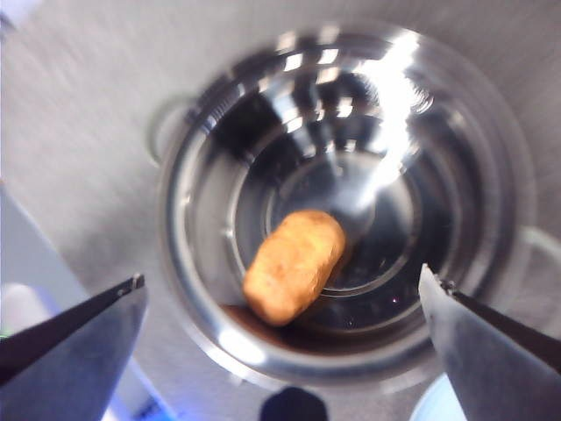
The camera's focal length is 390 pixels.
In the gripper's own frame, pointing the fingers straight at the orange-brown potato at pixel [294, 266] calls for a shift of 0.5 centimetres to the right and 6.6 centimetres down.
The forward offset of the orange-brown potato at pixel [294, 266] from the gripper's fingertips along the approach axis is 13.0 centimetres.
